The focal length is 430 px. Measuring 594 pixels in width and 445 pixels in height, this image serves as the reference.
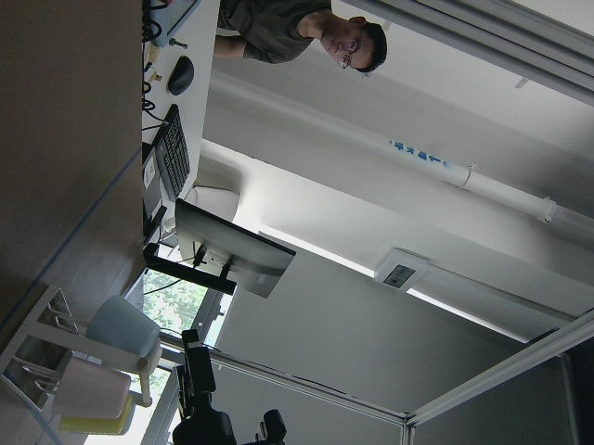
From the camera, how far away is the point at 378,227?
2.575 meters

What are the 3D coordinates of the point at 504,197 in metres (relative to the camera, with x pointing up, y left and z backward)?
(0.161, -1.232, -2.569)

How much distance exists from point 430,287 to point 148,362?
2512 millimetres

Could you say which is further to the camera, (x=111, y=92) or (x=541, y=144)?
(x=541, y=144)

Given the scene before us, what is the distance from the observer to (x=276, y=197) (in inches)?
101.87

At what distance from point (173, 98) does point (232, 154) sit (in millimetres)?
1248

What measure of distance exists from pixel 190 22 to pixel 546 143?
240.8cm

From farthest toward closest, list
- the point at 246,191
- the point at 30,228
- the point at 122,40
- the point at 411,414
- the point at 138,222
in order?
1. the point at 246,191
2. the point at 411,414
3. the point at 138,222
4. the point at 122,40
5. the point at 30,228

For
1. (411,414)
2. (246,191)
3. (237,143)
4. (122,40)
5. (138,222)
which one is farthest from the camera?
(246,191)

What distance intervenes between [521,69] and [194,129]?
118.6 centimetres

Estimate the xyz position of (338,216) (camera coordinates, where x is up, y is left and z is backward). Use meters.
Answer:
(0.051, -0.245, -2.590)

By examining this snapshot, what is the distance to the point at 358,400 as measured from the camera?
4.563 ft

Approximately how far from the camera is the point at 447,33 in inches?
19.11

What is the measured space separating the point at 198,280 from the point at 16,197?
78.7cm

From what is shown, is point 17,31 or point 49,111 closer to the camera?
point 17,31

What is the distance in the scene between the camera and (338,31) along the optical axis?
1.673 meters

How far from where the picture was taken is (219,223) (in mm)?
1033

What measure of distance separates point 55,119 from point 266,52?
148.1cm

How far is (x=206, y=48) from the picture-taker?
1280 mm

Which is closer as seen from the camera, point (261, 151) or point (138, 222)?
point (138, 222)

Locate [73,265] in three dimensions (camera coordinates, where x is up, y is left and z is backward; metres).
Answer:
(-0.064, 0.349, -0.673)

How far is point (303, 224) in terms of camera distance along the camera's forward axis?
272.2 centimetres

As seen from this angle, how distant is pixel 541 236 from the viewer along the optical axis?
8.605 ft
